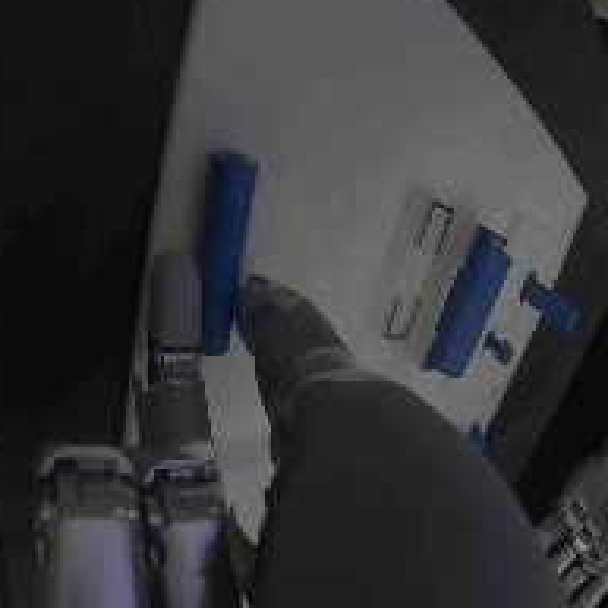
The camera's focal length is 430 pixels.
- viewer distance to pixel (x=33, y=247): 0.103 m.
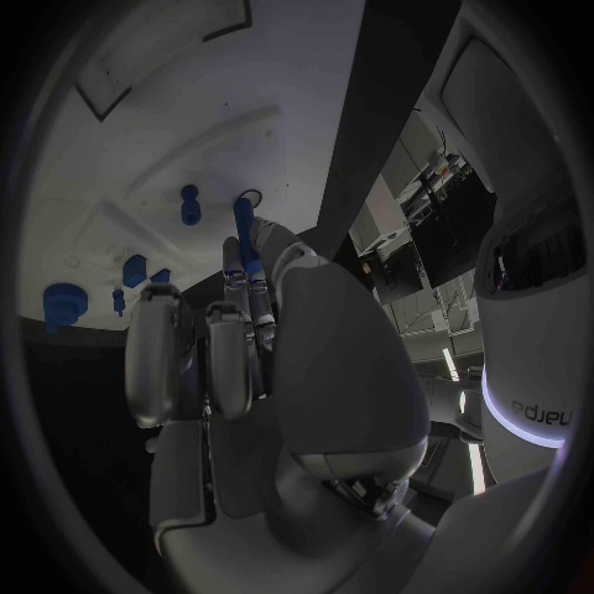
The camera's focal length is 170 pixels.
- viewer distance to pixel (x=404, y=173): 0.763 m.
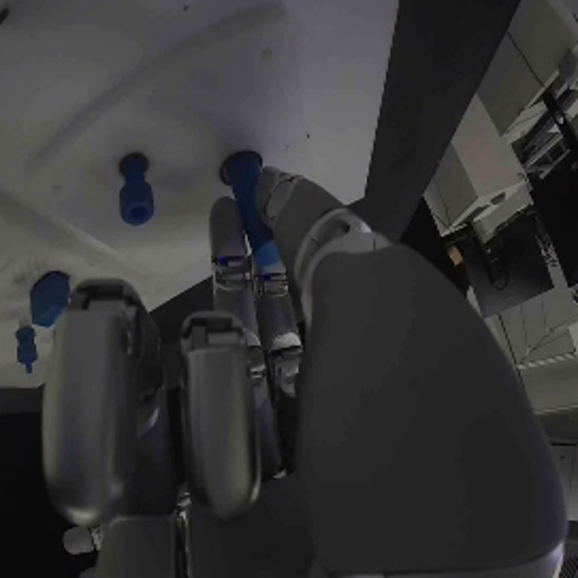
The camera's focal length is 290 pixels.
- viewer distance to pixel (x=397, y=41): 0.114 m.
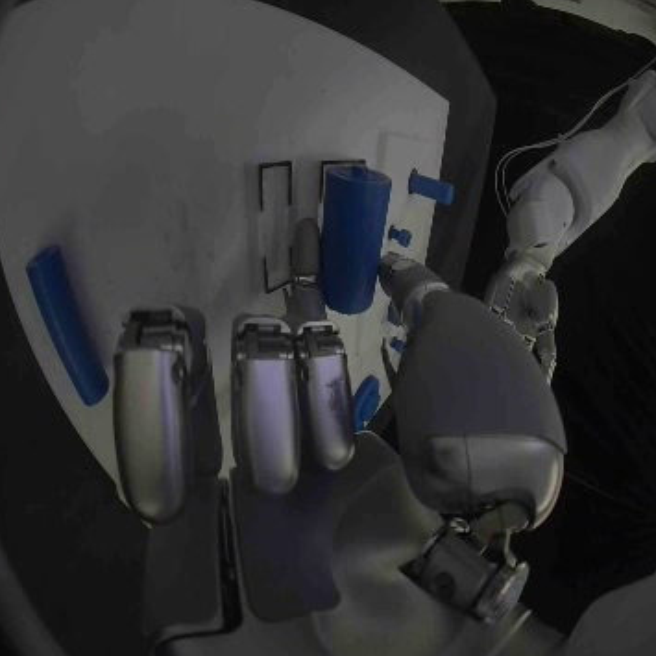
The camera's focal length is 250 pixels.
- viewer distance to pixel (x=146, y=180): 0.082 m.
